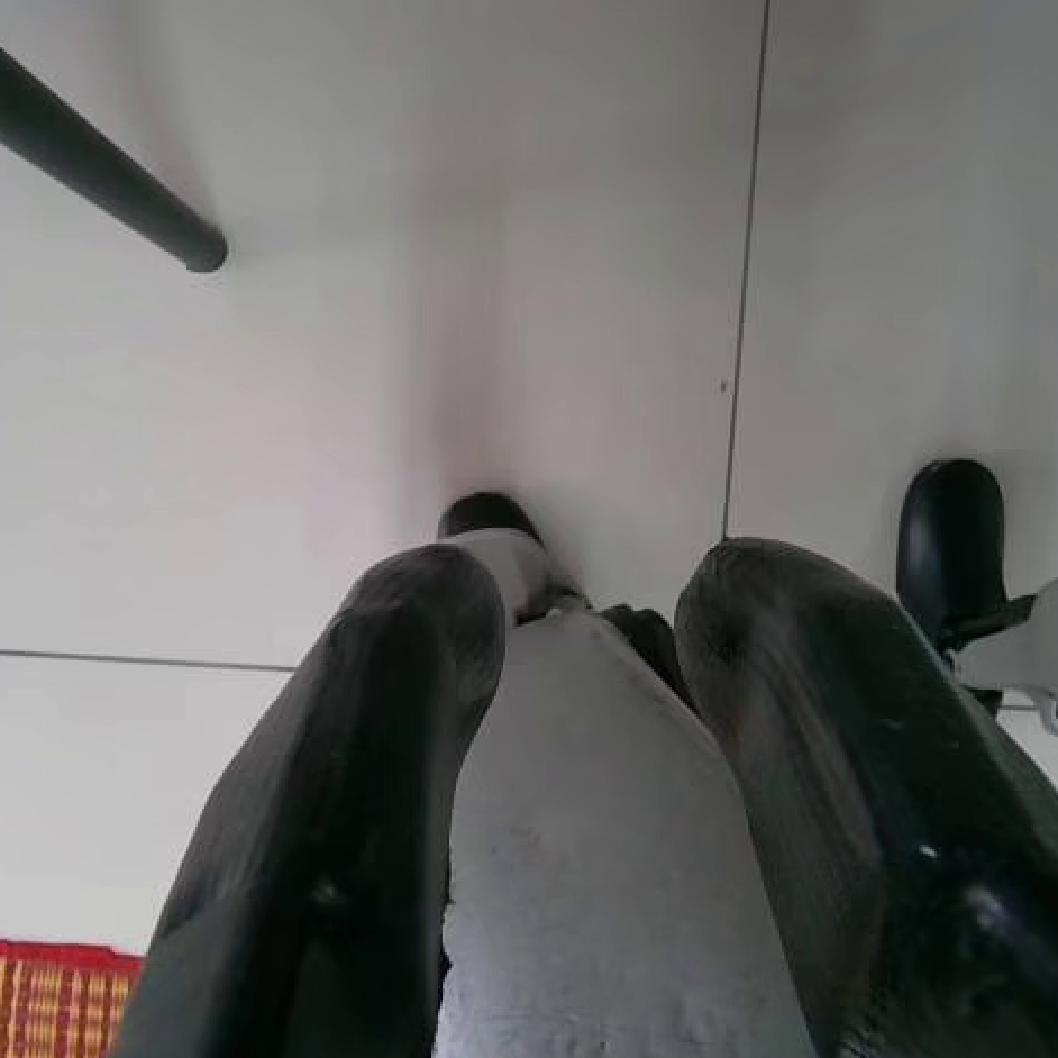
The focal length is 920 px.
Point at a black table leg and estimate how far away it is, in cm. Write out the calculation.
Location: (5, 117)
Endpoints: (1, 143), (41, 81)
Size in pixels = sqrt((41 - 1)^2 + (143 - 81)^2) = 74 px
True size ≈ 3.1 cm
Depth = focal length * true size / size in pixels = 920 * 3.1 / 74 = 38.5 cm
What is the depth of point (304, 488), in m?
0.65
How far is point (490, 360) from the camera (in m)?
0.64
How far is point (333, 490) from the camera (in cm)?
65.5
